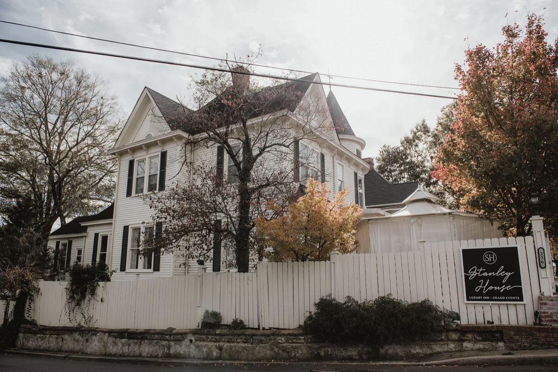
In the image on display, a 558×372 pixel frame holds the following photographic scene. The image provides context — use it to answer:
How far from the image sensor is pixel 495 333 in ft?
26.2

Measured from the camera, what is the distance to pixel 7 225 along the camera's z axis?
17812 millimetres

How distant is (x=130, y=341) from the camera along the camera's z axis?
11234mm

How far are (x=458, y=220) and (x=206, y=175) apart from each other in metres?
9.52

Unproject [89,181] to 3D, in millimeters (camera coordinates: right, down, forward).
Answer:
(-14356, -364, 29453)

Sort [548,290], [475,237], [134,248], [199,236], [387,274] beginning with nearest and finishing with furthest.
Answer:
[548,290], [387,274], [199,236], [475,237], [134,248]

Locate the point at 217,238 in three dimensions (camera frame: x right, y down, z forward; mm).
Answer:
(-1887, 1613, 11977)

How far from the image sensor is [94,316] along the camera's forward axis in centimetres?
1317

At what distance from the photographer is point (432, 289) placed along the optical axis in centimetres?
877

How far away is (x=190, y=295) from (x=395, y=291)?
5.72m

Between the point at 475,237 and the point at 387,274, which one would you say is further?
the point at 475,237

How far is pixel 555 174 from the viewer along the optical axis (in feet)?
33.8

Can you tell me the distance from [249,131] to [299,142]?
2200 mm

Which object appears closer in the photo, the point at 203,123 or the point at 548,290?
the point at 548,290

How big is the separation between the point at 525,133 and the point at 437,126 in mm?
26117

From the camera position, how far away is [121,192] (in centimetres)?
2002

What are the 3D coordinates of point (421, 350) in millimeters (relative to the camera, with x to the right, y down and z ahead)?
(3005, 3466, 8203)

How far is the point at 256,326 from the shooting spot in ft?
33.2

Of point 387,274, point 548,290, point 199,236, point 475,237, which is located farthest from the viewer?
point 475,237

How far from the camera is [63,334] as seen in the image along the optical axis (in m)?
13.0

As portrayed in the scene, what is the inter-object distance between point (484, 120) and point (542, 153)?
90.4 inches

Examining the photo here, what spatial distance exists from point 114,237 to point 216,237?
9.67m

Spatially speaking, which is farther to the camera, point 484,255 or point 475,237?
point 475,237
